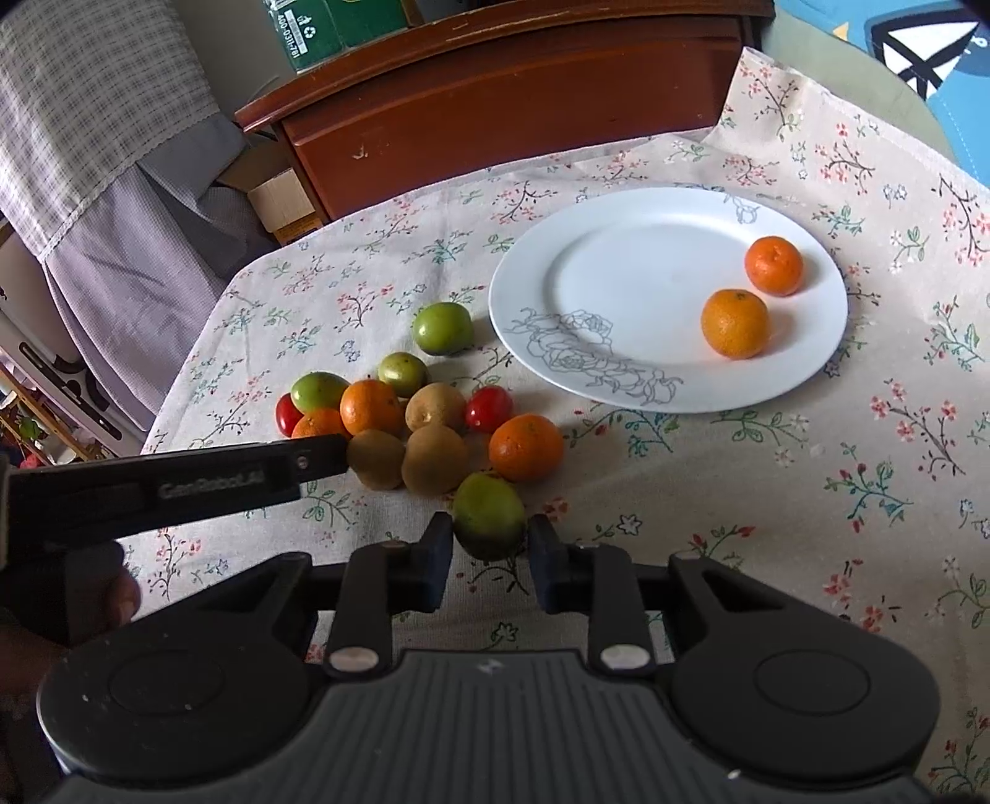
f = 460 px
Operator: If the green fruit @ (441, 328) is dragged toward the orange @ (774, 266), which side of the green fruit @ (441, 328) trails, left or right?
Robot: Left.
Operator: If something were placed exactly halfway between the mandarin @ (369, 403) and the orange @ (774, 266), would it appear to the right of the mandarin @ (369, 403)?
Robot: Yes.
